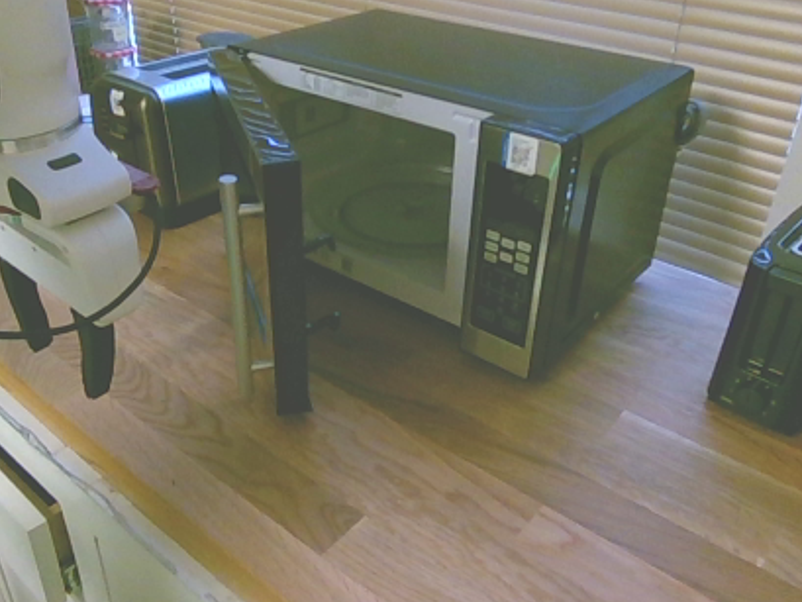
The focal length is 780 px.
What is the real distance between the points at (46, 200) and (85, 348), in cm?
14.0
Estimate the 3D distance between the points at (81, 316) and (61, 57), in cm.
18.0
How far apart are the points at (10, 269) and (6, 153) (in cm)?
14.9
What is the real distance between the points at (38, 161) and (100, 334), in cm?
14.3
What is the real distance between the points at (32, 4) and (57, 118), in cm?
7.3
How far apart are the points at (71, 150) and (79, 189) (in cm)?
3.9
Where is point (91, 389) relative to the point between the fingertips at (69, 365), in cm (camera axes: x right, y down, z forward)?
3.0, 1.3, -3.8
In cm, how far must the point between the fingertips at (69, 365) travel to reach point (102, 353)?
6.8
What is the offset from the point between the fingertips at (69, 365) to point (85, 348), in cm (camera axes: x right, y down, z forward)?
3.5, -2.2, -6.7
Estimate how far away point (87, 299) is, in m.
0.519
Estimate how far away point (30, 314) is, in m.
0.642
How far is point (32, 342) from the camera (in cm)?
65.3
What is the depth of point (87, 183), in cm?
49.5
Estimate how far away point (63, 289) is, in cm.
54.1
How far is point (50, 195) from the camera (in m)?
0.481
